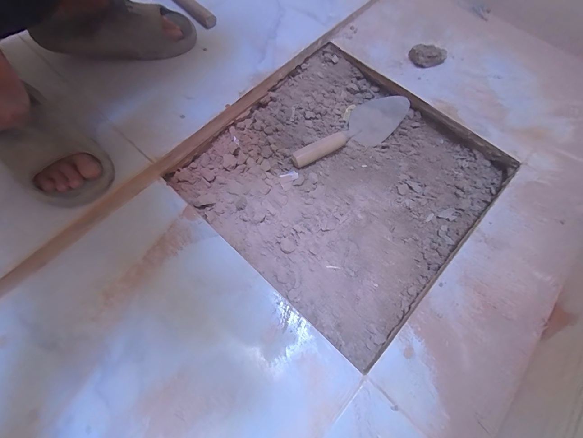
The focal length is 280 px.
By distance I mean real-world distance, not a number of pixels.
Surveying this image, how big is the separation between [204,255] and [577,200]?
2.222ft

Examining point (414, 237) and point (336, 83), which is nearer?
point (414, 237)

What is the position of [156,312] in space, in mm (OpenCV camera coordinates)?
(-215, 149, 451)

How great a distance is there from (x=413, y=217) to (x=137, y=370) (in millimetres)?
539

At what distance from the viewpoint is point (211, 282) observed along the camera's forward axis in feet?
1.54

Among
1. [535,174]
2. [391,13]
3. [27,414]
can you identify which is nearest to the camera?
[27,414]

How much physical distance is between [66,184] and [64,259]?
12.3cm

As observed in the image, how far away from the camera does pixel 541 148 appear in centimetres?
56.2

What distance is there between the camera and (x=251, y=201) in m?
0.56

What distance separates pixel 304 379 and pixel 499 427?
27.3 cm

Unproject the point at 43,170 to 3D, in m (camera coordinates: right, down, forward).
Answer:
(-0.400, -0.079, 0.458)

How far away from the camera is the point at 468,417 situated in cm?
39.6

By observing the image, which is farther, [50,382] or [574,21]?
[574,21]

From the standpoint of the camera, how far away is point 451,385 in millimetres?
412

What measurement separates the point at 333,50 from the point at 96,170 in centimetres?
58.0

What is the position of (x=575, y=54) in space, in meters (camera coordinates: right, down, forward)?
(0.682, -0.395, 0.681)

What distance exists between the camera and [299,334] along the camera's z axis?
0.44m

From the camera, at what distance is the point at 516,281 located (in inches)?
18.38

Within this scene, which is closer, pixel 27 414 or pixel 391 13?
pixel 27 414

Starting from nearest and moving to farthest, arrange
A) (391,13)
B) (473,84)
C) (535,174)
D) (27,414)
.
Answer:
(27,414), (535,174), (473,84), (391,13)

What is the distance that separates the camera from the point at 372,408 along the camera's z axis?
40.1 centimetres

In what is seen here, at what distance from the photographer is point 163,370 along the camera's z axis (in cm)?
41.9

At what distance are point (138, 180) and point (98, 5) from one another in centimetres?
34.7
